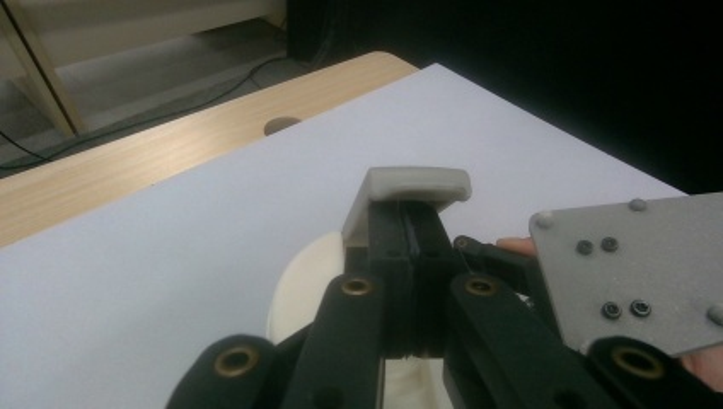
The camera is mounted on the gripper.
**Question:** What is the distance between the spot at pixel column 667, row 334 and the spot at pixel column 92, row 94, measured point to point in inches?
**Answer:** 72.3 inches

**Question:** Checking: how far is the spot at pixel column 411, row 322 from the spot at pixel column 237, row 287 in inches?
**Answer:** 8.1 inches

**Question:** Depth of the spot at pixel column 411, row 322 from the viewer in inches?
**Answer:** 3.1 inches

**Question:** Looking at this photo, what's the depth of the spot at pixel column 195, row 350 in inches?
**Answer:** 8.9 inches

**Question:** Report the depth value at the spot at pixel column 92, row 94. Report lengths in inches.
**Answer:** 57.2 inches

